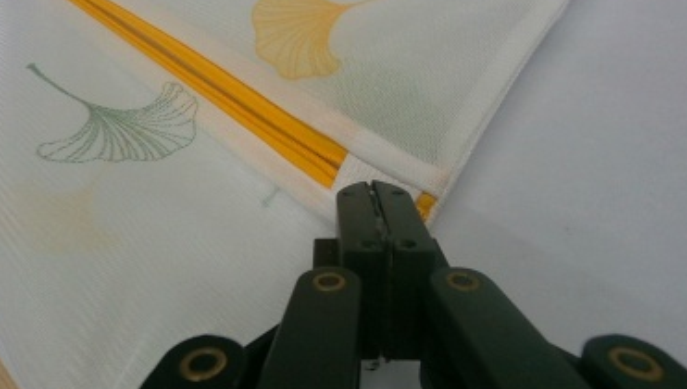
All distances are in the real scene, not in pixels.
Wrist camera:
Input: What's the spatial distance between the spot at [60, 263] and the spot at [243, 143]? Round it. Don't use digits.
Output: seven centimetres
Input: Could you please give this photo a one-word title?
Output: Zipper
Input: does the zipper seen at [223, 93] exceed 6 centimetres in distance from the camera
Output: yes
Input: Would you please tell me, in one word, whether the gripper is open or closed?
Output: Closed
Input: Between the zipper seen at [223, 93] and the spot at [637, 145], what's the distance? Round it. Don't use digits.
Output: twelve centimetres
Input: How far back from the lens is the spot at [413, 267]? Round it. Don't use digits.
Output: seven centimetres
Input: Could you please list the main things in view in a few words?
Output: Black gripper, white leaf-patterned pouch, yellow zipper, white surface
